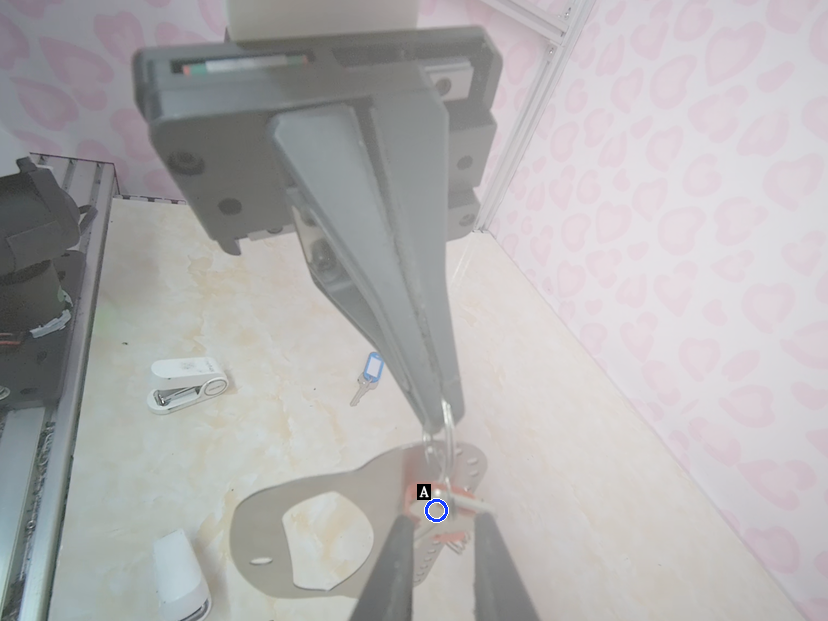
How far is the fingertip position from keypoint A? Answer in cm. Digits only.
1.5
